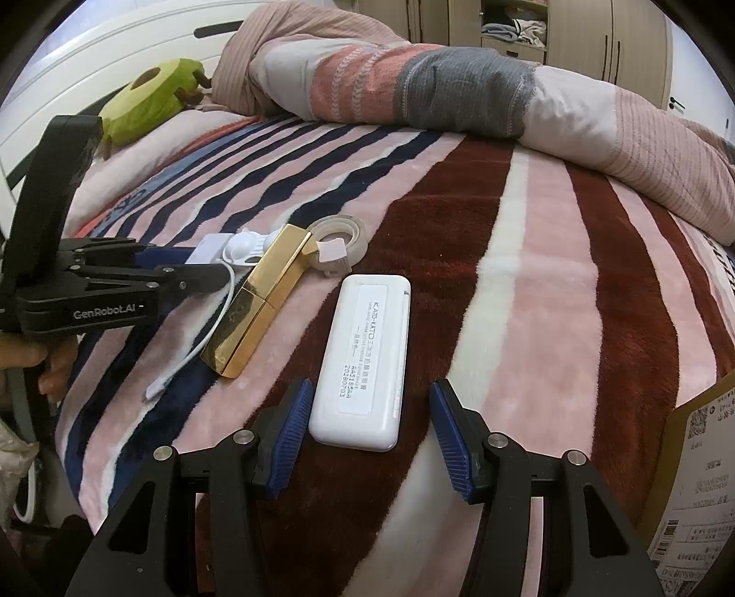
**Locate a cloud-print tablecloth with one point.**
The camera can't see the cloud-print tablecloth from here.

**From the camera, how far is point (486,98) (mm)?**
Approximately 271 millimeters.

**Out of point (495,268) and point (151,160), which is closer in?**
Point (495,268) is nearer.

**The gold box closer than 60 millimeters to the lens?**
no

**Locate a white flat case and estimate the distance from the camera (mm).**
(363,358), 116 millimeters

